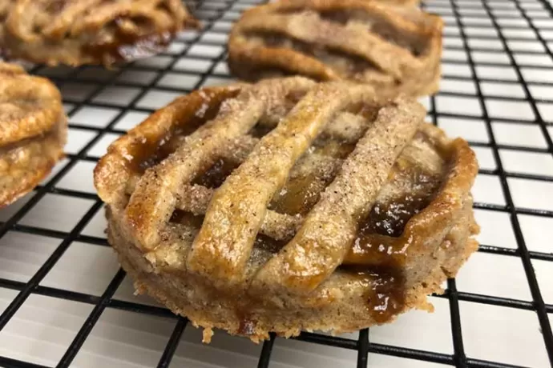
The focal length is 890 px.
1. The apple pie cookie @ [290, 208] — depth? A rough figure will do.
18 cm from the camera.
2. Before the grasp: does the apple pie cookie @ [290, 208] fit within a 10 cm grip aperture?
Yes
